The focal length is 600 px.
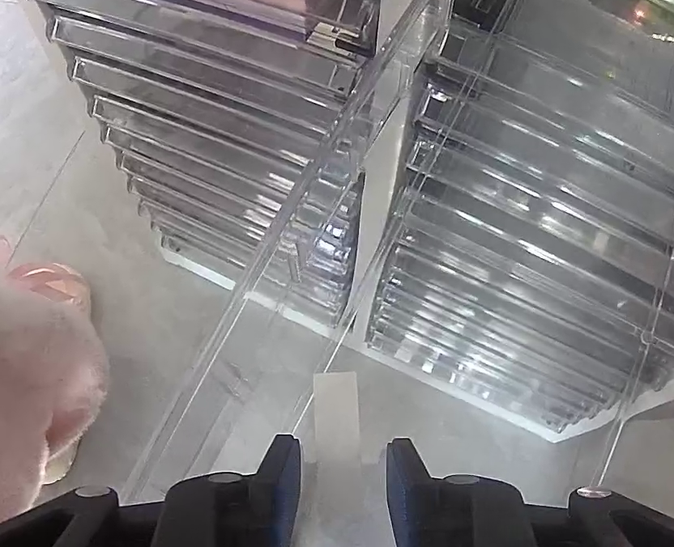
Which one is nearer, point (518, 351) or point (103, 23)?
point (103, 23)

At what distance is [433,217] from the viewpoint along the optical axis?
0.40m

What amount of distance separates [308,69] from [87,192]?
0.62 metres

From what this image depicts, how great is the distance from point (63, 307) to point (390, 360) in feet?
1.25

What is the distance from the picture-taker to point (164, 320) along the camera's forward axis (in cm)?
75.9

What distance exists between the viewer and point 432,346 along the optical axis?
0.62 m

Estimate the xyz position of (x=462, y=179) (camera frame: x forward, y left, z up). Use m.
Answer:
(0.348, -0.074, 0.056)

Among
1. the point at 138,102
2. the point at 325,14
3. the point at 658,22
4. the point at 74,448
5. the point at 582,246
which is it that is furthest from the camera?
the point at 74,448

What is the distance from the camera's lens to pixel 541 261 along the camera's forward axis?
38.5 centimetres

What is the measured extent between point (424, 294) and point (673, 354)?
220mm

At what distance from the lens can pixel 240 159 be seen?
1.486 ft

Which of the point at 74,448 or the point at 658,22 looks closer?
the point at 658,22

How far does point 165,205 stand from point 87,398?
222mm

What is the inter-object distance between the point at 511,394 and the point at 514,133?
41.9 cm

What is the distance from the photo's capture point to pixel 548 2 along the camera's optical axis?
0.701 ft

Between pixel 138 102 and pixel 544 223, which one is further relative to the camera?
pixel 138 102

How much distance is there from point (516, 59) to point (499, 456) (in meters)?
0.55

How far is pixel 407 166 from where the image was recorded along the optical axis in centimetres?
36.0

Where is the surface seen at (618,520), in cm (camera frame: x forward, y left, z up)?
(7.7, -4.2, -3.6)

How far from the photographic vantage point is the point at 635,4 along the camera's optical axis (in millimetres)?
192

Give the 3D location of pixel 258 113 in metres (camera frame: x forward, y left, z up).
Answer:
(0.388, 0.052, 0.106)

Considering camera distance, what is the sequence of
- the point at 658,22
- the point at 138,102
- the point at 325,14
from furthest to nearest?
the point at 138,102
the point at 325,14
the point at 658,22

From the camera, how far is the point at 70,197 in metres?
0.83
